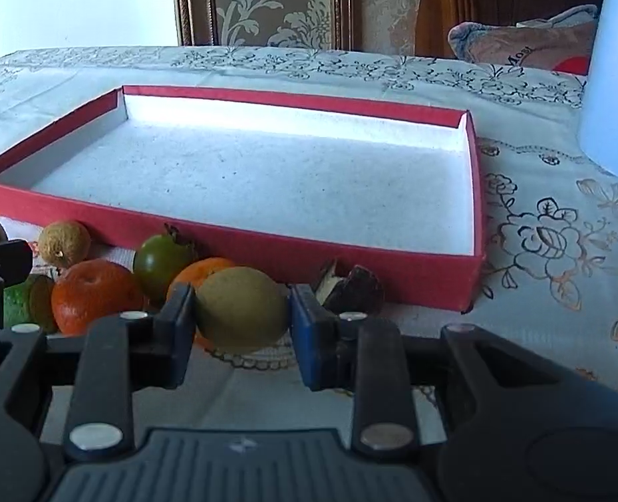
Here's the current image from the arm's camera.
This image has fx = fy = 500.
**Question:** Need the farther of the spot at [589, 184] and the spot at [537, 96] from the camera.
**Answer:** The farther one is the spot at [537, 96].

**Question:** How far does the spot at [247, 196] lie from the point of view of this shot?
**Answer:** Estimated at 32.7 cm.

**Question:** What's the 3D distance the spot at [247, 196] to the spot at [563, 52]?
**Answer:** Estimated: 100.8 cm.

